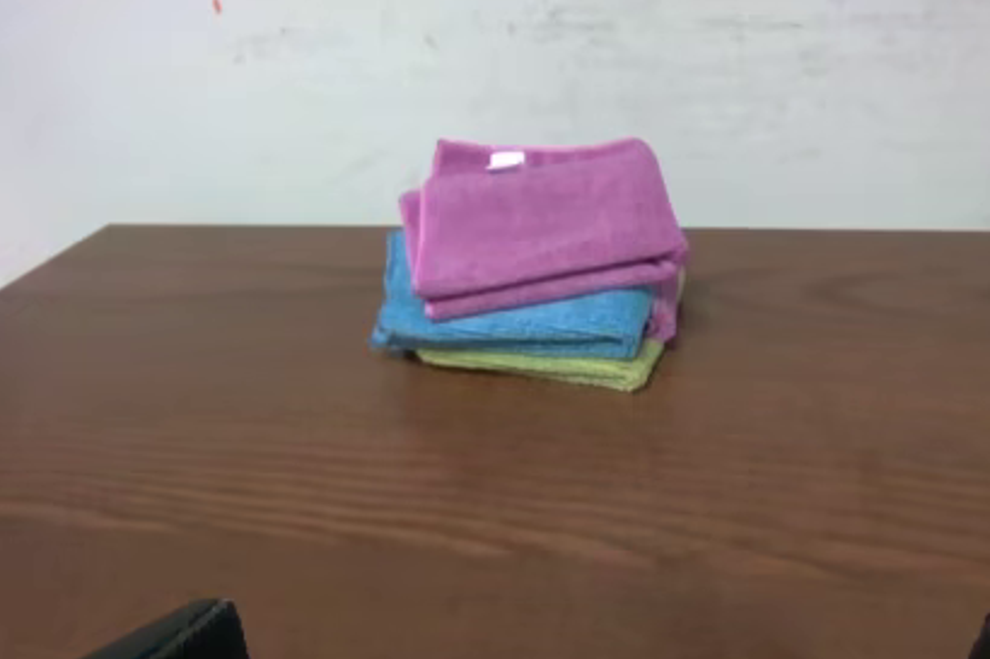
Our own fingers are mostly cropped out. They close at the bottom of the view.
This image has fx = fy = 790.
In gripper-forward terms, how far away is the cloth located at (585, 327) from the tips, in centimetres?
30.6 cm
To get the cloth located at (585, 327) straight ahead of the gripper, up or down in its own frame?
down
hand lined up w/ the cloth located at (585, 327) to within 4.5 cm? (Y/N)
N
